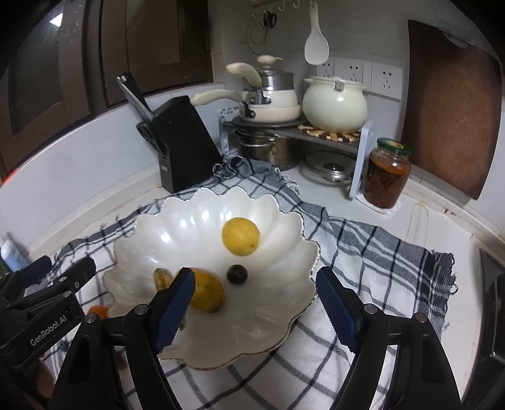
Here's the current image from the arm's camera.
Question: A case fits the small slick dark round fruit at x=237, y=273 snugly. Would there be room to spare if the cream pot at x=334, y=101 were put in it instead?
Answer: no

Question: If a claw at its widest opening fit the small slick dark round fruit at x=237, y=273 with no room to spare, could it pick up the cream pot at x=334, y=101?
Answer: no

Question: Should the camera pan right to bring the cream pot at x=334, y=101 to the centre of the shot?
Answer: yes

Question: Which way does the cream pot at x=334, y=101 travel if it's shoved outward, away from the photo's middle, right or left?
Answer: right

